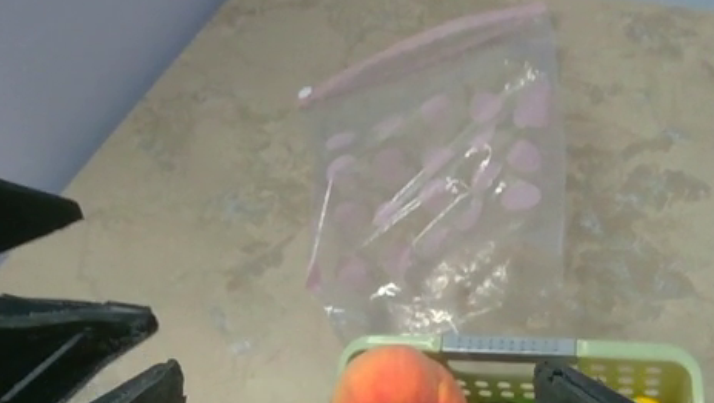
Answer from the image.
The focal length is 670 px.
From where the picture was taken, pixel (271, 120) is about 69.9 cm away.
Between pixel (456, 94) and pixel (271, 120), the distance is 19.3 cm.
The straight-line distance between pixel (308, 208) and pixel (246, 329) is 12.5 cm.
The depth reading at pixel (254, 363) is 53.9 cm.
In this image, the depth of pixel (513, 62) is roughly 63.4 cm.
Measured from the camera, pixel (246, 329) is 56.0 cm away.
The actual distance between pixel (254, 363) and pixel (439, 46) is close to 35.9 cm.
